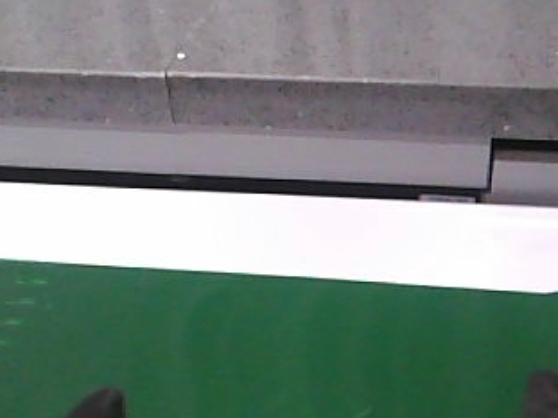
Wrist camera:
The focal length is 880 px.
Operator: What's the distance to the surface at (417, 189) from the camera position?
Robot: It's about 62.7 centimetres away.
Operator: What is the Euclidean distance between the surface at (248, 359) and the green conveyor belt seen at (287, 390)?
Robot: They're about 2.7 centimetres apart.
Operator: depth check: the green conveyor belt seen at (287, 390) beyond the surface at (366, 174)?
Robot: No.
Operator: Report the depth difference of the surface at (0, 63) with respect to the surface at (248, 359).
Robot: That's about 22.1 centimetres.
Operator: Is it more than 43 centimetres from the camera to the surface at (153, 54)?
Robot: Yes.
